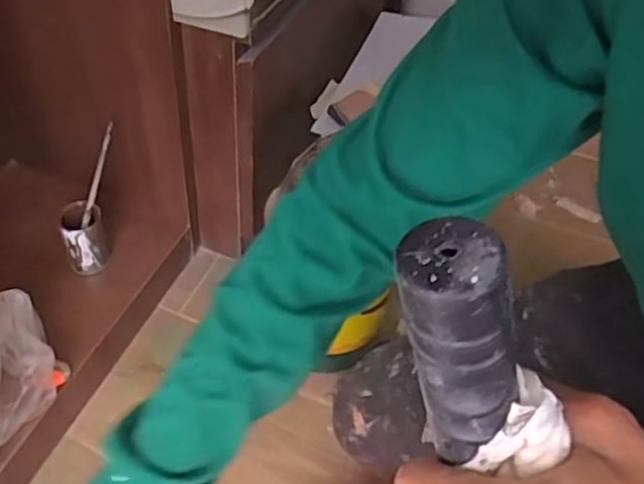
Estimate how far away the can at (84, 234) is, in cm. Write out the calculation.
Endpoints: (75, 201), (94, 274)
Actual size ≈ 9.9 cm
Size in pixels = √((94 − 75)² + (274 − 201)²) = 75 px
Focal length ≈ 640 px
Depth = focal length × actual size ÷ size in pixels = 640 × 9.9 ÷ 75 = 84.5 cm
